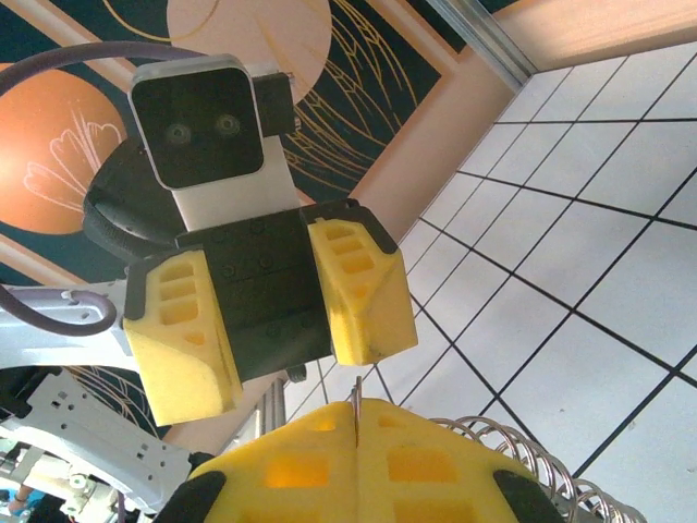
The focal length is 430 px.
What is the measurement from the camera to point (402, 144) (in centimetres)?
76.2

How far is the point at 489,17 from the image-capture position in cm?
69.3

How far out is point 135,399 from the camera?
79.1cm

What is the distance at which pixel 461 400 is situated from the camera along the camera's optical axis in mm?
416

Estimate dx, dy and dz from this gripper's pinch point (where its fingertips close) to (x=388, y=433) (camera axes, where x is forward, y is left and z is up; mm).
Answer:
(-18, -5, 5)

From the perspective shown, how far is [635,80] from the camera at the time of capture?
1.577 ft

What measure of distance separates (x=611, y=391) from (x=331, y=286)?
0.266 meters

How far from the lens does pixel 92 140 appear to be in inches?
26.69

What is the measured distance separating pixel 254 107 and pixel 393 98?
2.071ft

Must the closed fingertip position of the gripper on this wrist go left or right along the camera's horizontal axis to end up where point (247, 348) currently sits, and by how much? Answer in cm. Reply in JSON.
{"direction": "left", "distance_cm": 4.5}

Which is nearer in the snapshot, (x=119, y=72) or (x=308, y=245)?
(x=308, y=245)

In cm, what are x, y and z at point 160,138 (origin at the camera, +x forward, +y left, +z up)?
(15.6, 6.8, 4.6)

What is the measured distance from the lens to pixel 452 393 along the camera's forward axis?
432 millimetres

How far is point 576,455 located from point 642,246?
0.178 meters

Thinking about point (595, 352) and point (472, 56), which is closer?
point (595, 352)

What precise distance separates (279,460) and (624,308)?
1.132 feet

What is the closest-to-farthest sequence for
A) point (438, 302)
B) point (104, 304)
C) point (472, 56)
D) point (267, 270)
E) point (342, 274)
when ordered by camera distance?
point (342, 274), point (267, 270), point (104, 304), point (438, 302), point (472, 56)

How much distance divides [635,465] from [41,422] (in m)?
0.490

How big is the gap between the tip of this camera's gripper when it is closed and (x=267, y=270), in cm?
10.1

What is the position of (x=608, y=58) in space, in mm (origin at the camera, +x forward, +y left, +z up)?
(553, -338, 270)

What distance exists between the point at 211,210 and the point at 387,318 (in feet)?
0.308

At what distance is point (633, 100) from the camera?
46.2 cm

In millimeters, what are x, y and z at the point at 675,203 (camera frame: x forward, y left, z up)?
(347, -267, 51)

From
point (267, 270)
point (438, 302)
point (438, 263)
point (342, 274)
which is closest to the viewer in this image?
point (342, 274)

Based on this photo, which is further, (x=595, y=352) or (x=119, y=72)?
(x=119, y=72)

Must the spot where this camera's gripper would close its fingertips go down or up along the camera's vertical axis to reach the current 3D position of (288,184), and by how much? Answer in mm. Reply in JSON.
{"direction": "up", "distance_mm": 69}

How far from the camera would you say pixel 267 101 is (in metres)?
0.164
